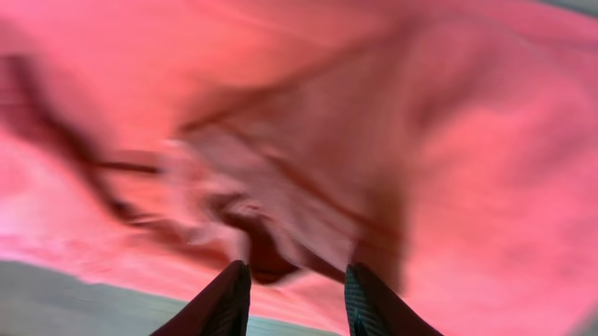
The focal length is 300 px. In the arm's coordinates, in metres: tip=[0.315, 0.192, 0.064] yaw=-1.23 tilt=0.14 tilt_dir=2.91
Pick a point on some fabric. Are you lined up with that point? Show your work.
Fabric: at (380, 121)
Where the gripper would land: (304, 188)
Error right in the picture ≈ 0.031 m
Error up in the picture ≈ 0.029 m
Picture right, in the arm's axes = (cos(yaw), sin(yaw)) = (cos(-1.23), sin(-1.23)) = (0.334, -0.942)
Picture up, in the arm's axes = (-sin(yaw), cos(yaw)) = (0.942, 0.334)
Move = error right × picture right + error up × picture up = 0.031 × (0.334, -0.942) + 0.029 × (0.942, 0.334) = (0.038, -0.020) m
Target = tip + move = (0.315, 0.192) + (0.038, -0.020) = (0.353, 0.172) m
Distance to move = √(0.038² + (-0.020)²) = 0.043 m
Lined up (within 0.02 m)? 0.043 ≥ 0.02, so no
